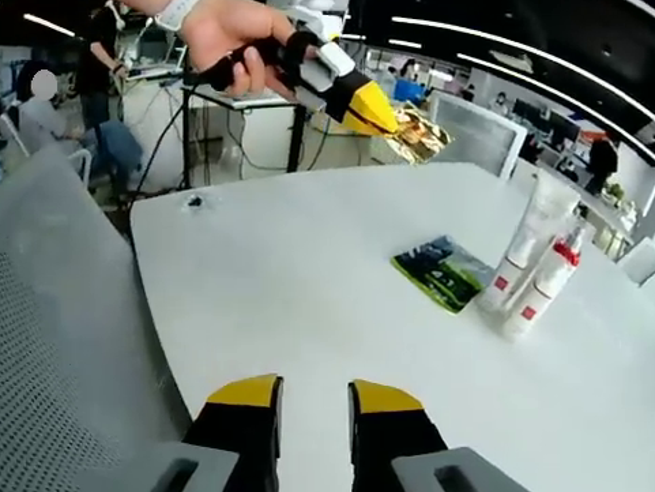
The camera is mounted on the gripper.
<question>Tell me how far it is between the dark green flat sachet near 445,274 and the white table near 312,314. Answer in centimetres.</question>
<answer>about 19.7 cm</answer>
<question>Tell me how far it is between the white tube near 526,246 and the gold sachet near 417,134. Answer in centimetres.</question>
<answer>about 17.3 cm</answer>
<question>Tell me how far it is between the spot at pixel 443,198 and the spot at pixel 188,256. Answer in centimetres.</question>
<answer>about 52.9 cm</answer>
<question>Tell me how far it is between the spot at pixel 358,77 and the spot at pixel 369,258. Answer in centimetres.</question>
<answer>about 22.3 cm</answer>
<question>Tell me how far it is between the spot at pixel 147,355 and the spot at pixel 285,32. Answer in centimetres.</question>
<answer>about 31.3 cm</answer>
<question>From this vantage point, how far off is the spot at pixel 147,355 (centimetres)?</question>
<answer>about 20.4 cm</answer>
